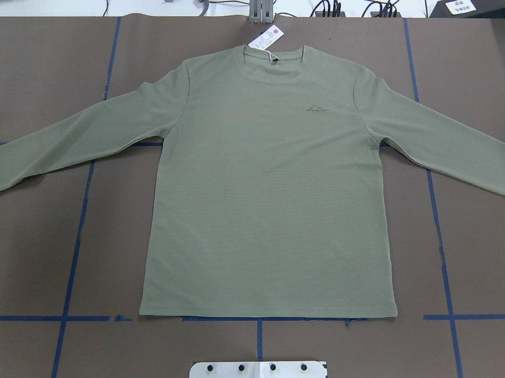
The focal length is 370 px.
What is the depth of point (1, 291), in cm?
76.8
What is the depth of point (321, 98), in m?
0.943
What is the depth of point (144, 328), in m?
0.747
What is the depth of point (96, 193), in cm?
85.1
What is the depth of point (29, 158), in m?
0.872
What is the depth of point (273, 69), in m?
0.973
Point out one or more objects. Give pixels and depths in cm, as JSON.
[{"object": "olive green long-sleeve shirt", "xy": [269, 197], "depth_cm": 85.2}, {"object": "white paper hang tag", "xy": [268, 37], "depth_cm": 101.3}, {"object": "aluminium frame post", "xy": [261, 11], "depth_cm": 98.7}, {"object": "black labelled box", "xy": [451, 9], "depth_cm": 110.4}]
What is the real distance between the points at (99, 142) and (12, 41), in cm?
41.9
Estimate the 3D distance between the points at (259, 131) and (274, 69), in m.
0.191
